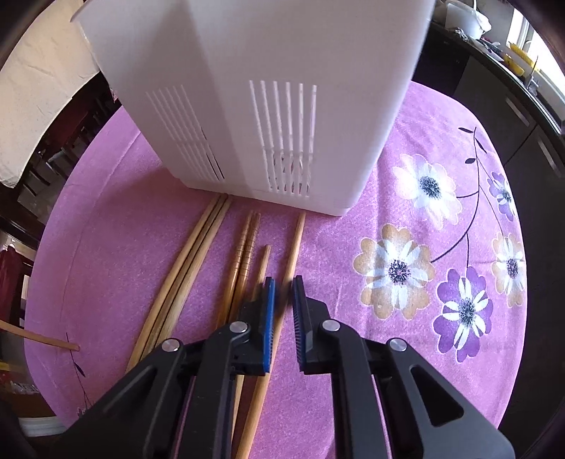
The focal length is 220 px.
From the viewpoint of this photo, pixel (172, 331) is 12.1 cm away.
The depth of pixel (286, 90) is 6.3 cm.
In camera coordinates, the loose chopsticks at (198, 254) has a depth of 13.9 cm.
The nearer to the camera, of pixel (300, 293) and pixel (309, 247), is pixel (300, 293).
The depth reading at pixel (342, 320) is 12.0 cm.
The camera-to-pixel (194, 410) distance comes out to 4.1 cm.
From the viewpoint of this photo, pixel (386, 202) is 14.8 cm away.
